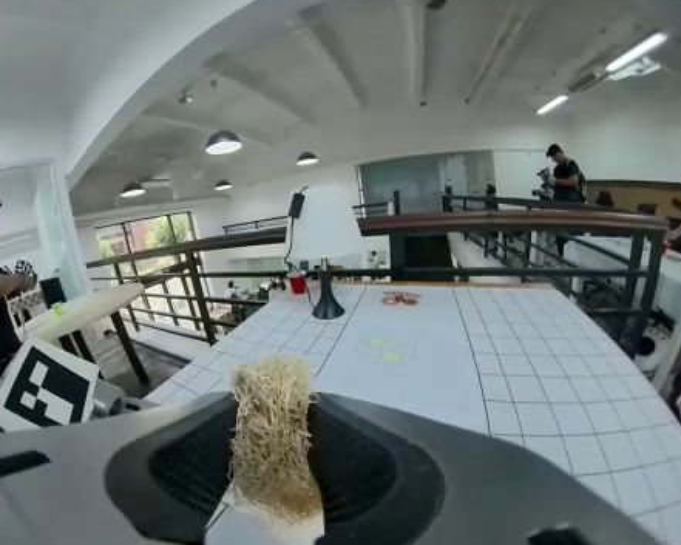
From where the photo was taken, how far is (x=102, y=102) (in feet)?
2.776

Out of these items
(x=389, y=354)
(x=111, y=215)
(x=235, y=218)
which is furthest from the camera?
(x=235, y=218)

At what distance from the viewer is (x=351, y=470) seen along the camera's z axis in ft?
0.222

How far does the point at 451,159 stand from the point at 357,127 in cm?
156.1

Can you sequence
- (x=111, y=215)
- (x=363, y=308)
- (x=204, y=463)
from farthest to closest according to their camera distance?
(x=111, y=215)
(x=363, y=308)
(x=204, y=463)

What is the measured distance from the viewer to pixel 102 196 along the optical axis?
8.071 ft

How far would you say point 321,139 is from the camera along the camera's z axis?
360.1 cm

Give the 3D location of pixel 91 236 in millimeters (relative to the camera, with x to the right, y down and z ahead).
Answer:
(-4077, -663, 2498)

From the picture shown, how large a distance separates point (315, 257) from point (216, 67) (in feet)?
8.259

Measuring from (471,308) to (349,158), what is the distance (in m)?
3.640

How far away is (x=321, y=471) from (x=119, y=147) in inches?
162.27

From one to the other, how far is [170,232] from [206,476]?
4.913 m

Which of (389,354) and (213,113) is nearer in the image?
(389,354)

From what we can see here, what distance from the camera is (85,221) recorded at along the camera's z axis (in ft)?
7.688

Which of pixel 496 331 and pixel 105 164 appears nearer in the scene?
pixel 496 331

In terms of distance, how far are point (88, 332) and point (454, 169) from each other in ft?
17.956

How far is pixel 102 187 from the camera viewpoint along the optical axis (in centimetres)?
242.5

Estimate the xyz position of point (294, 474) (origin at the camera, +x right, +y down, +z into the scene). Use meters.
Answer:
(-0.016, 0.091, 0.083)

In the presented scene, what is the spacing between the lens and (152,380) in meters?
1.189

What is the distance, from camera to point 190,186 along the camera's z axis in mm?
3486

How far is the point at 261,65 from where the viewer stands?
193.5cm

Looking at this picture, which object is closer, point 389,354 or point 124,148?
point 389,354

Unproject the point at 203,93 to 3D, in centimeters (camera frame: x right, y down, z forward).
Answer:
(-141.3, -206.6, 194.7)
